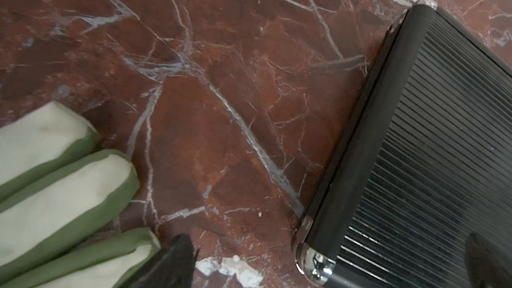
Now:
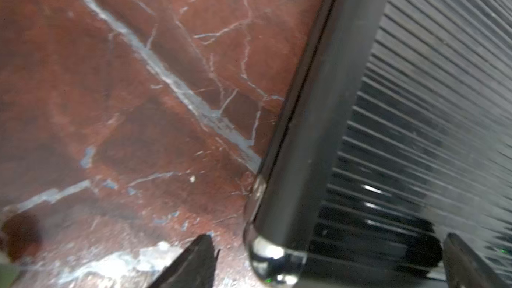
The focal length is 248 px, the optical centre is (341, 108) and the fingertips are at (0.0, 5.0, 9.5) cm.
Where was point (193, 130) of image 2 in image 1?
[265, 181]
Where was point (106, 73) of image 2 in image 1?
[225, 142]
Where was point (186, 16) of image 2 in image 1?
[271, 110]
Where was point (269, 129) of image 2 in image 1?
[311, 187]
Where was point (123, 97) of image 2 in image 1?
[231, 157]
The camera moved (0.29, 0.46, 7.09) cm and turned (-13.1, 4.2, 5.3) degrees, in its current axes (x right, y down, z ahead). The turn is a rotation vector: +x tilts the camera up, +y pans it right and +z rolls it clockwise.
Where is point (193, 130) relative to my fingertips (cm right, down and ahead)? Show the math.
In image 1: (265, 181)
Lens distortion: small
Without the rotation = (265, 181) rotated by (13.1, -4.2, -5.3) degrees = (253, 131)
Parallax in x = 253 - 193 = 60 px
Pixels from centre = 253 - 341 = -88 px
Depth = (focal length * move right - pixels from centre * move ahead) / parallax = (248 * 0.29 - (-88) * 7.09) / 60 = (71.92 - (-623.92)) / 60 = 695.84 / 60 = 11.6 cm
Right of the camera = (x - centre x) * depth / focal length = (193 - 341) * 11.6 / 248 = -6.9 cm
Down from the camera = (y - centre y) * depth / focal length = (130 - 108) * 11.6 / 248 = 1.0 cm
Offset = (right, down, depth) - fingertips = (-6.9, 1.0, 11.6) - (0.0, 5.0, 9.5) = (-6.9, -4.0, 2.1) cm
Would the fingertips close on that exact spot? no
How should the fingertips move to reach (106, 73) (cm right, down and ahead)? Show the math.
In image 1: (225, 142)
Lens distortion: small
Without the rotation = (225, 142) rotated by (13.1, -4.2, -5.3) degrees = (204, 97)
Parallax in x = 204 - 106 = 98 px
Pixels from centre = 204 - 341 = -137 px
Depth = (focal length * move right - pixels from centre * move ahead) / parallax = (248 * 0.29 - (-137) * 7.09) / 98 = (71.92 - (-971.33)) / 98 = 1043.25 / 98 = 10.6 cm
Right of the camera = (x - centre x) * depth / focal length = (106 - 341) * 10.6 / 248 = -10.0 cm
Down from the camera = (y - centre y) * depth / focal length = (73 - 108) * 10.6 / 248 = -1.5 cm
Offset = (right, down, depth) - fingertips = (-10.0, -1.5, 10.6) - (0.0, 5.0, 9.5) = (-10.0, -6.5, 1.1) cm
Would the fingertips close on that exact spot? no
